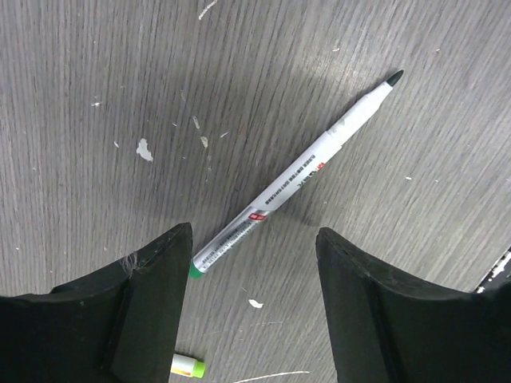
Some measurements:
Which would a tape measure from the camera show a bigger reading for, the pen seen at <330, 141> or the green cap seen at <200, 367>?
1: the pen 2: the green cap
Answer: 2
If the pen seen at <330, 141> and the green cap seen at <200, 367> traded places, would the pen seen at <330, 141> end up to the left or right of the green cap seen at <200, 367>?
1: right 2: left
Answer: 2
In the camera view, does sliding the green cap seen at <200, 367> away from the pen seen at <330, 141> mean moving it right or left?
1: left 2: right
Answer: 1
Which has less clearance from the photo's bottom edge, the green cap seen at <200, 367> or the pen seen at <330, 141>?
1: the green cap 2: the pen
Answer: 1
